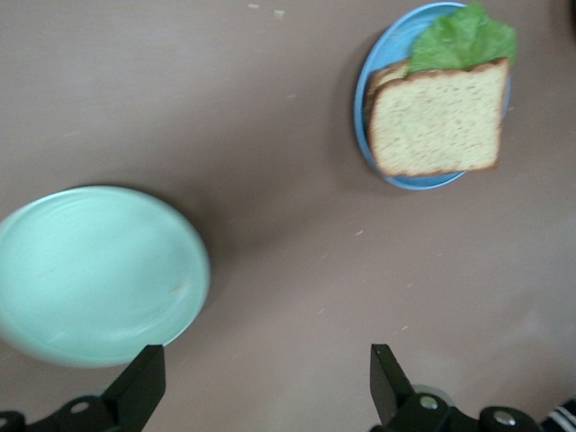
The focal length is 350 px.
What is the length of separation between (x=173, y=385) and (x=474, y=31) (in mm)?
546

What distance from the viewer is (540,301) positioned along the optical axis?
0.60 m

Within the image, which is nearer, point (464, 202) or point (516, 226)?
point (464, 202)

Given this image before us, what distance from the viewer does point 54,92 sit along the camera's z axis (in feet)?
1.00

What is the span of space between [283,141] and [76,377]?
363 millimetres

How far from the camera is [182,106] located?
1.110ft

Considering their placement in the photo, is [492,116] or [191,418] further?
[191,418]

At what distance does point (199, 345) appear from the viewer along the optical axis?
436mm

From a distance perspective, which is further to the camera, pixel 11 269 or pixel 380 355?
pixel 11 269

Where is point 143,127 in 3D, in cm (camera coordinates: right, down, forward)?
(-14.2, -8.9, 33.4)

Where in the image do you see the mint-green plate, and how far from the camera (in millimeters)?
[91,271], 362 millimeters

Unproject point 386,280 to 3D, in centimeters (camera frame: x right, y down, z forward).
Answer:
(13.3, 8.4, 48.7)

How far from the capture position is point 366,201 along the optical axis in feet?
1.43

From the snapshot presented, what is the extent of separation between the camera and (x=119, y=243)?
1.181ft

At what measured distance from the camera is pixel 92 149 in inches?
12.92

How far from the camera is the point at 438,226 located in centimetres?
48.1

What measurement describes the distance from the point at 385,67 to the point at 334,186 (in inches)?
5.52

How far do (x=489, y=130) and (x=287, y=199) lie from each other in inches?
9.06
